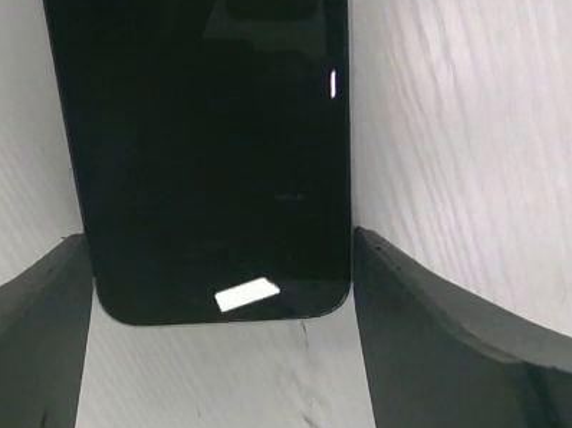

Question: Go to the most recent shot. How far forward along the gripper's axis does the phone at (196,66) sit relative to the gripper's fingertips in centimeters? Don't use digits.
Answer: Two centimetres.

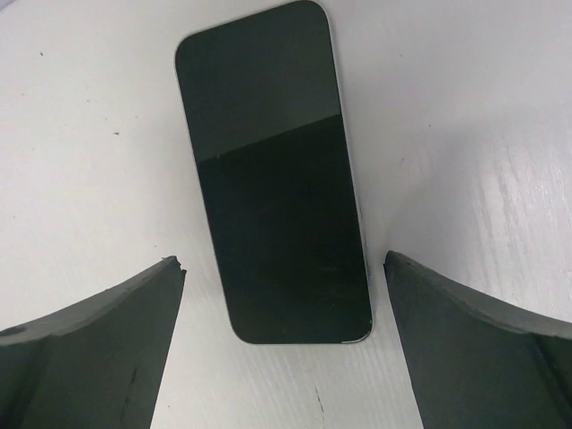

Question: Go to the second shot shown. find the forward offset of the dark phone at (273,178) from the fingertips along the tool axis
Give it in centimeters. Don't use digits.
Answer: Three centimetres.

